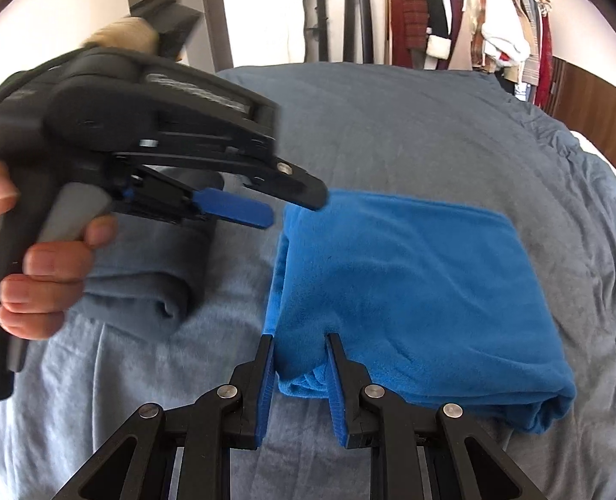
Locate the grey-blue bedspread and estimate the distance from the camera (centimeters). Write "n/a" for anything that's not in the picture.
(445, 130), 45.7 cm

Which is farther away in this picture, the point at (172, 116) or the point at (384, 80)?
The point at (384, 80) is the farther one.

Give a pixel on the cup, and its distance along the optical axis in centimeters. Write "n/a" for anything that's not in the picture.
n/a

